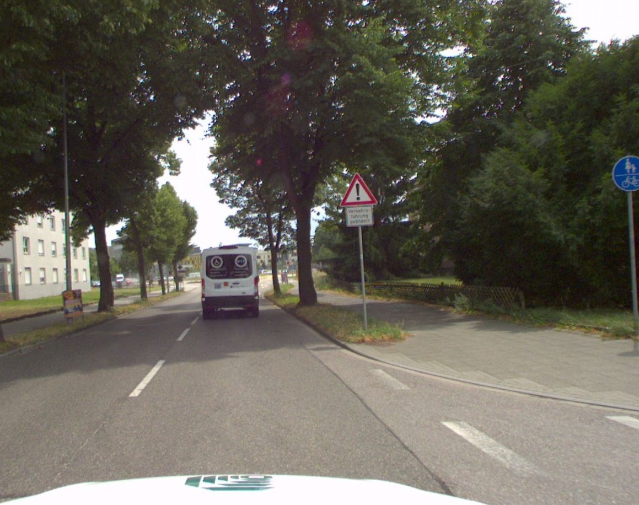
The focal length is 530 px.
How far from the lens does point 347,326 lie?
43.7ft

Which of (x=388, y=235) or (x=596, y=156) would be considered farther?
(x=388, y=235)

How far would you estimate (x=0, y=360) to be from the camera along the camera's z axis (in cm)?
972

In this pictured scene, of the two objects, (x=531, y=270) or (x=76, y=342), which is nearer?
(x=76, y=342)

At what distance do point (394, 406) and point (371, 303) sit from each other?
15448 millimetres

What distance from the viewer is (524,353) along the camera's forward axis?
9.30m

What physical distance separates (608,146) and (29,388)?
1317cm

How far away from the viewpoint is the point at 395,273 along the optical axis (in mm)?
48746

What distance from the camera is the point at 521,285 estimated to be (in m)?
16.1

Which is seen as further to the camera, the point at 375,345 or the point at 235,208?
the point at 235,208

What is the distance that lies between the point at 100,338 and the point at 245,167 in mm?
9992

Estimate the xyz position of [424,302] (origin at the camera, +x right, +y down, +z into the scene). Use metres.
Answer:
(3.33, 1.70, 19.11)

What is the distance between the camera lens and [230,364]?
8893 mm

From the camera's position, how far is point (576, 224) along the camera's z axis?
1314 cm

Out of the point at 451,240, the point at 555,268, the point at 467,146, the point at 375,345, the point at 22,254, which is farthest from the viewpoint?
the point at 22,254

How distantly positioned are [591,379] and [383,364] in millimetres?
2830

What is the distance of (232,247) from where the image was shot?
695 inches

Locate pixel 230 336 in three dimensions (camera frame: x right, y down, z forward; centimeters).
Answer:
(-234, 209, 1330)

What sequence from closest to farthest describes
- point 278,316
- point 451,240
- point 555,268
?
point 555,268
point 278,316
point 451,240

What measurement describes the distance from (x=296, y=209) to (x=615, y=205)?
36.2 ft

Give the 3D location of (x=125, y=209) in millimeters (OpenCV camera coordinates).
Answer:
(-9060, -1972, 23571)

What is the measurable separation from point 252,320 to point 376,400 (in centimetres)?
1192

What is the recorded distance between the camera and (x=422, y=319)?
1497 centimetres
